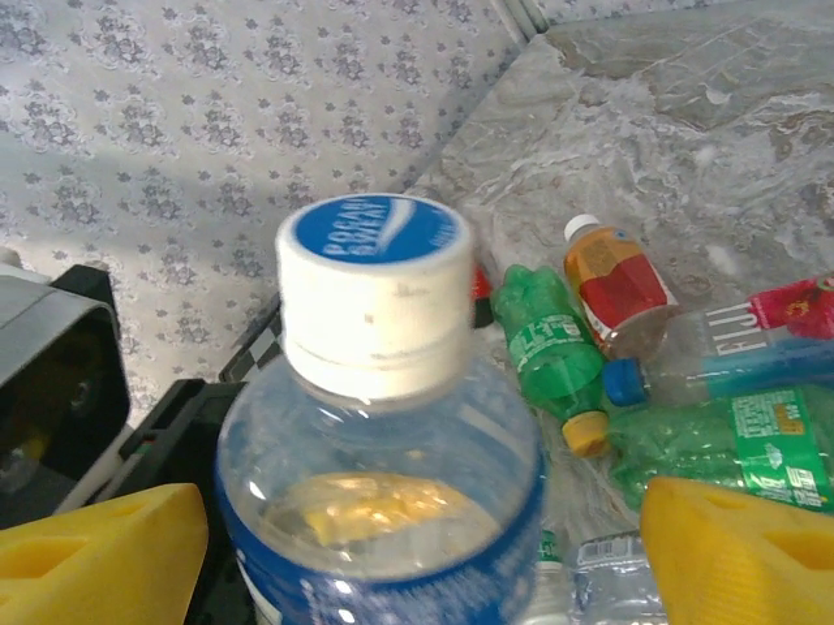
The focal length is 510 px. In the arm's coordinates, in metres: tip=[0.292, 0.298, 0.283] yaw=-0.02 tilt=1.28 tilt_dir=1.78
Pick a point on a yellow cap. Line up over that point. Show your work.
Yellow cap: at (587, 430)
Going straight down, the gripper lands: below the picture
Offset right in the picture: about -0.031 m
Offset up in the picture: about 0.125 m
Picture right, in the arm's axes = (cos(yaw), sin(yaw)) = (cos(-0.02), sin(-0.02)) = (1.000, -0.020)
Picture up, in the arm's axes = (-sin(yaw), cos(yaw)) = (0.020, 1.000)
Move = offset right * picture right + offset up * picture up = -0.031 * (1.000, -0.020) + 0.125 * (0.020, 1.000) = (-0.029, 0.126) m
Target = tip + move = (0.292, 0.298) + (-0.029, 0.126) = (0.263, 0.424) m
Length of the move = sqrt((-0.029)^2 + 0.126^2) = 0.129 m
Already lined up (within 0.02 m)? 0.129 >= 0.02, so no
